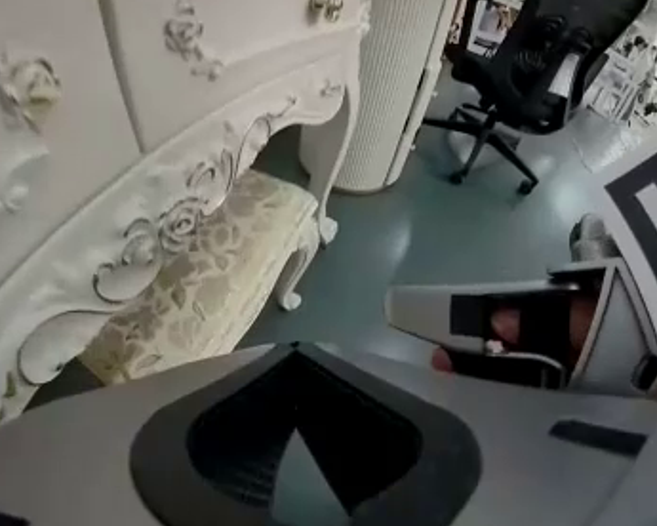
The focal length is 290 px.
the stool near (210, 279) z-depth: 29.5 cm
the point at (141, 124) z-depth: 11.5 cm
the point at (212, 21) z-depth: 11.7 cm
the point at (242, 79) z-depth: 17.0 cm
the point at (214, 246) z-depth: 31.6 cm
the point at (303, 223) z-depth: 40.6 cm
